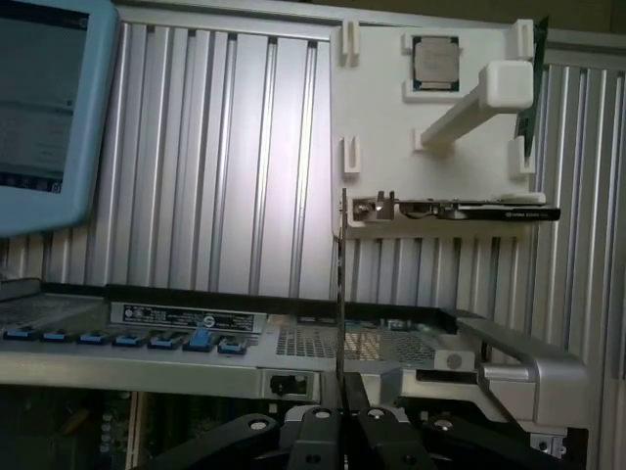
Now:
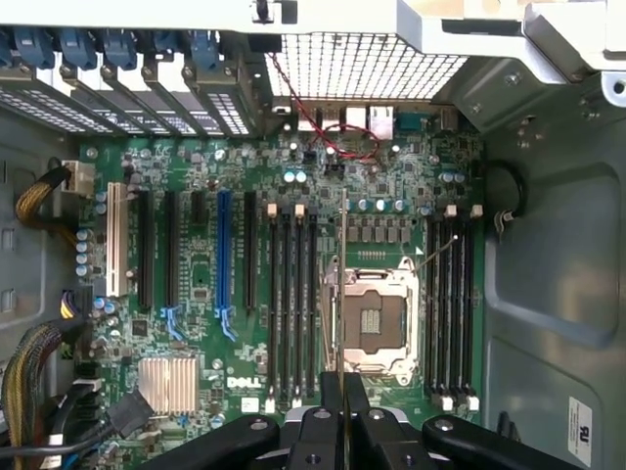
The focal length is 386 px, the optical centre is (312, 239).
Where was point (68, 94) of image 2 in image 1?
hidden
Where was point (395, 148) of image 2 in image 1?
hidden
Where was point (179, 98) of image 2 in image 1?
hidden
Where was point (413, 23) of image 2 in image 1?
[393, 383]
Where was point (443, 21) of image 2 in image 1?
[417, 369]
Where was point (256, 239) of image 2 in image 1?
hidden
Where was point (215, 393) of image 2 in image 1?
out of view
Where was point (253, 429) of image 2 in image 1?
on the gripper
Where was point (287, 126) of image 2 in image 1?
hidden
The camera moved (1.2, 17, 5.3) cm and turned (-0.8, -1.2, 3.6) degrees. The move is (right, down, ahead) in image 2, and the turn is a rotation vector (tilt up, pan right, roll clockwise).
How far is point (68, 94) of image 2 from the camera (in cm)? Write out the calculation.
Match in image 1: hidden, so can't triangulate
Estimated depth ≈ 21.8 cm
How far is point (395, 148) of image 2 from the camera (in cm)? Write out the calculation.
Match in image 1: hidden, so can't triangulate
Estimated depth ≈ 29.9 cm
